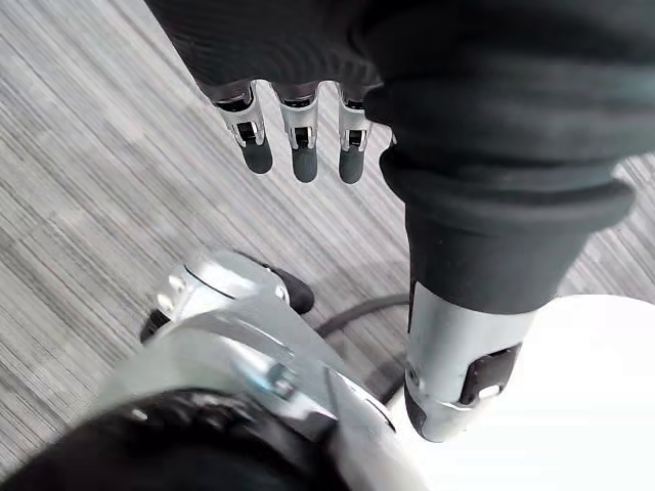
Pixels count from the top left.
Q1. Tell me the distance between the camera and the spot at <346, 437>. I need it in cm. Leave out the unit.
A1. 13.0

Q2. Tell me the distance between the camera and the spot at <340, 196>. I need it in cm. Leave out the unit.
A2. 67.0

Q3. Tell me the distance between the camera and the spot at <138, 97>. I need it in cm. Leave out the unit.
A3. 60.5

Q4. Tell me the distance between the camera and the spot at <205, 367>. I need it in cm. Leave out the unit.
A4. 13.9

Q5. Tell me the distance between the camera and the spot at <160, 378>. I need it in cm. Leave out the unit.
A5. 13.1

